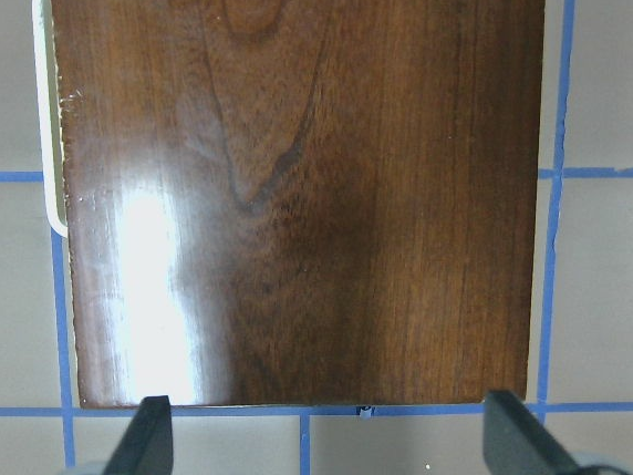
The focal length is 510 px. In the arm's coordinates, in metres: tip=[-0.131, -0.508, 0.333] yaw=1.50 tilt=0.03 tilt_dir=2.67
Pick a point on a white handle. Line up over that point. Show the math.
White handle: pixel (41, 19)
Going straight down, the gripper lands at: (305, 302)
Offset right in the picture ~ -0.159 m
Offset up in the picture ~ 0.170 m
Picture right, in the arm's axes = (cos(yaw), sin(yaw)) = (cos(1.50), sin(1.50)) = (0.071, 0.997)
Picture up, in the arm's axes = (-sin(yaw), cos(yaw)) = (-0.997, 0.071)
Move = offset right * picture right + offset up * picture up = -0.159 * (0.071, 0.997) + 0.170 * (-0.997, 0.071) = (-0.181, -0.146) m
Target = tip + move = (-0.131, -0.508) + (-0.181, -0.146) = (-0.312, -0.654) m
Distance to move = sqrt((-0.181)**2 + (-0.146)**2) = 0.233 m
Lined up to begin with (within 0.02 m)? 0.233 >= 0.02, so no
